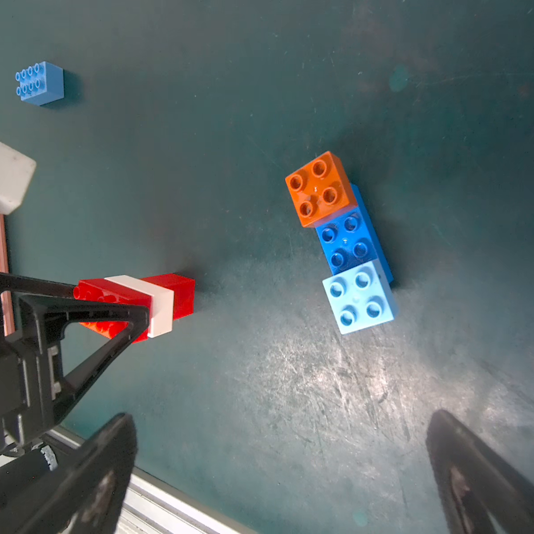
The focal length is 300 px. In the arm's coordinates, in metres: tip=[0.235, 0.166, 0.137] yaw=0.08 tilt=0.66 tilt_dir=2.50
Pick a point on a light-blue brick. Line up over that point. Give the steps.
Light-blue brick: pixel (358, 296)
Spot straight below the gripper: (366, 334)
Gap right in the picture: about 0.003 m
Gap up in the picture: about 0.031 m
Picture right, in the arm's axes = (cos(yaw), sin(yaw)) = (cos(0.08), sin(0.08)) = (0.997, 0.080)
Picture up, in the arm's axes = (-sin(yaw), cos(yaw)) = (-0.080, 0.997)
Move = gap right * picture right + gap up * picture up = 0.003 * (0.997, 0.080) + 0.031 * (-0.080, 0.997) = (0.001, 0.031) m
New position = tip + move = (0.235, 0.166) + (0.001, 0.031) = (0.236, 0.197) m
Distance to move = sqrt(0.001^2 + 0.031^2) = 0.031 m
Lined up to begin with (within 0.02 m)? 0.031 >= 0.02, so no
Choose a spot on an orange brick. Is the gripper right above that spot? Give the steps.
Orange brick: pixel (319, 189)
Spot straight below the gripper: (366, 334)
Gap right in the picture: about -0.020 m
Gap up in the picture: about 0.088 m
Picture right, in the arm's axes = (cos(yaw), sin(yaw)) = (cos(0.08), sin(0.08)) = (0.997, 0.080)
Picture up, in the arm's axes = (-sin(yaw), cos(yaw)) = (-0.080, 0.997)
Move = gap right * picture right + gap up * picture up = -0.020 * (0.997, 0.080) + 0.088 * (-0.080, 0.997) = (-0.027, 0.086) m
New position = tip + move = (0.235, 0.166) + (-0.027, 0.086) = (0.208, 0.252) m
Distance to move = sqrt((-0.027)^2 + 0.086^2) = 0.090 m
Lined up (within 0.02 m)? 0.090 >= 0.02, so no
